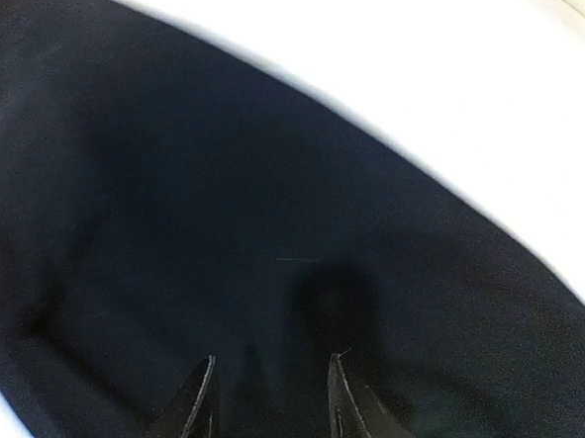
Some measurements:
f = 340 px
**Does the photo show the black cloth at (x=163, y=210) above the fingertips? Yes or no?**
Yes.

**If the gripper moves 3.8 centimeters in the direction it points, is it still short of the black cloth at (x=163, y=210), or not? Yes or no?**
Yes.

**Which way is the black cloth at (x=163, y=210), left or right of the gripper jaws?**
Left.

